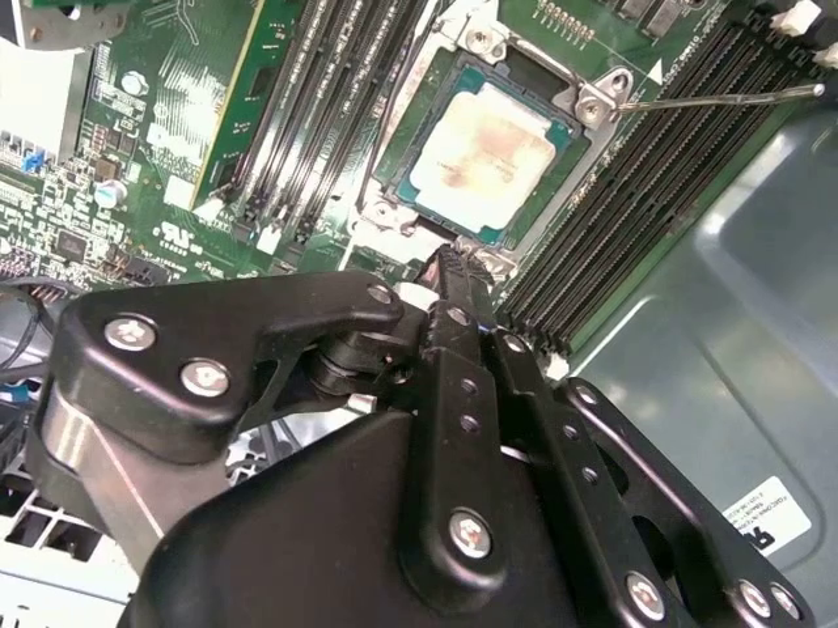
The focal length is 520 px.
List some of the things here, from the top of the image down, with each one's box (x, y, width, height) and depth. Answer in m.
1. green motherboard: [0, 0, 825, 352], 0.159 m
2. black memory slot: [233, 0, 106, 205], 0.183 m
3. green RAM module: [192, 0, 113, 207], 0.153 m
4. black memory slot: [500, 12, 316, 335], 0.200 m

